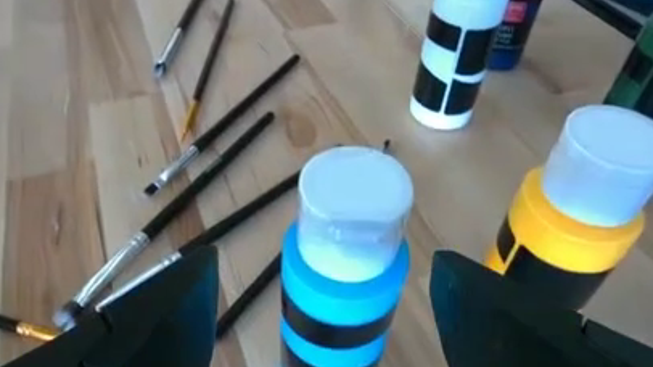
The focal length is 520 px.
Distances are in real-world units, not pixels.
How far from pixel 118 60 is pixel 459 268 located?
11.54 inches

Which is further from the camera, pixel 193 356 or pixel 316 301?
pixel 316 301

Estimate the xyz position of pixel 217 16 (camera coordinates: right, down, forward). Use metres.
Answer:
(-0.079, -0.120, 0.371)

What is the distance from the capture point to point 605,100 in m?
0.27

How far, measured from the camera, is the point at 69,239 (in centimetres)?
22.5

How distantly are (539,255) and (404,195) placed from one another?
0.06 m

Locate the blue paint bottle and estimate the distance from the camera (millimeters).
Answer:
(346, 284), 130 millimeters

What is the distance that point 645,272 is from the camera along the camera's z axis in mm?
234

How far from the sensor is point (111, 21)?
1.176 feet

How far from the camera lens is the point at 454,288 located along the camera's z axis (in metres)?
0.10

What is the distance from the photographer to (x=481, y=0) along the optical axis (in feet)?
0.80

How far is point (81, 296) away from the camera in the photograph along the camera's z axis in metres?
0.20

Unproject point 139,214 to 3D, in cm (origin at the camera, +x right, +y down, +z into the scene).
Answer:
(-8.8, 1.5, 23.8)

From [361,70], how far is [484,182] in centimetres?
11.2

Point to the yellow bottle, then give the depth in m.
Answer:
[584, 211], 0.144 m

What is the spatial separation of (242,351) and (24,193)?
13.8 cm

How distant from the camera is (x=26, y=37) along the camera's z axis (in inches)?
13.36

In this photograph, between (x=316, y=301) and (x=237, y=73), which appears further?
(x=237, y=73)
